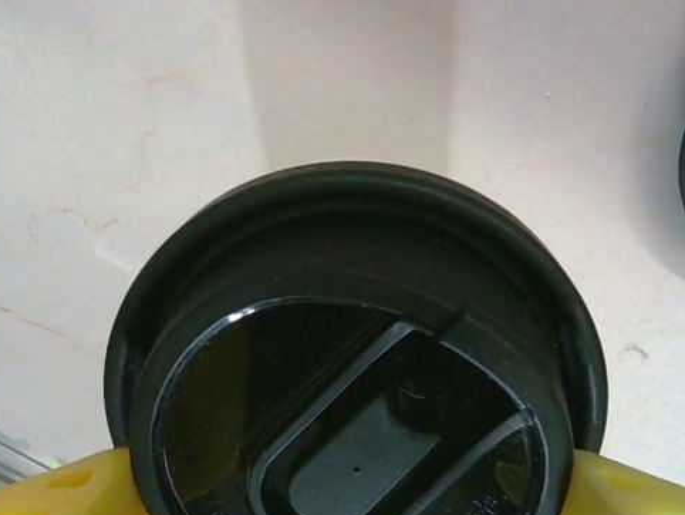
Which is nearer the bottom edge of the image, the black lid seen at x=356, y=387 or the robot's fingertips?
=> the robot's fingertips
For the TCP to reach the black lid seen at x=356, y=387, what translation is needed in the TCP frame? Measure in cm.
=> 0.1 cm right, 1.8 cm up and 0.2 cm forward
